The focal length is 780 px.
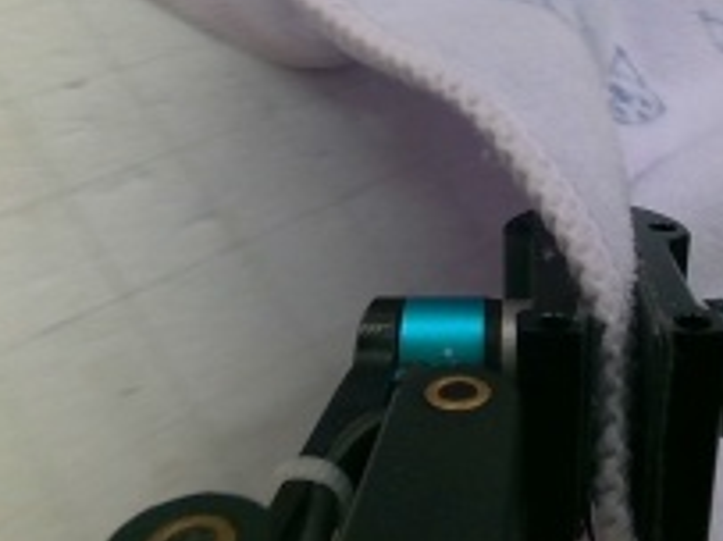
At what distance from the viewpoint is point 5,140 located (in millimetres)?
149

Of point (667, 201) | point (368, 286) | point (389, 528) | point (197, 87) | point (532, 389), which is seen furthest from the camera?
point (197, 87)

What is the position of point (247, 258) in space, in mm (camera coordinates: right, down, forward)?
(-19, -2, 140)

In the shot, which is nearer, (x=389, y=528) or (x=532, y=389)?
(x=389, y=528)

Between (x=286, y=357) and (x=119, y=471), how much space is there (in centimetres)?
2.8

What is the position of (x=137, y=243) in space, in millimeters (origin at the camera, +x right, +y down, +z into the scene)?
(-37, -5, 139)

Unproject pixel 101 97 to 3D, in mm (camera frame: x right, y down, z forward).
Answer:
(-48, -33, 156)

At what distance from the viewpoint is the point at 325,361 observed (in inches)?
5.12

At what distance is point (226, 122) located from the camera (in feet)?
0.511

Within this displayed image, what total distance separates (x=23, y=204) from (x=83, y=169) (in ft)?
0.037

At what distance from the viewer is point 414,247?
143mm

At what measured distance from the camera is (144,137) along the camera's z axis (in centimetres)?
15.2

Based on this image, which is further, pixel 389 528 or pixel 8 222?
pixel 8 222

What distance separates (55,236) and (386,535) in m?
0.101

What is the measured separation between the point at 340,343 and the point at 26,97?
76mm

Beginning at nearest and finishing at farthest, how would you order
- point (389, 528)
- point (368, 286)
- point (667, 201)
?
point (389, 528)
point (667, 201)
point (368, 286)

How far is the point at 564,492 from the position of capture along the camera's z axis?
0.251ft

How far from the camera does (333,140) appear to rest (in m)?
0.156

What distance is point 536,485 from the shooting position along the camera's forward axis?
0.254ft

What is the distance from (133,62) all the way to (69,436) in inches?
3.03

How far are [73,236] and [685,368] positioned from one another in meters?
0.105

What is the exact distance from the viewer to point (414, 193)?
0.493ft

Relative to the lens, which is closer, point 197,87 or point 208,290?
point 208,290
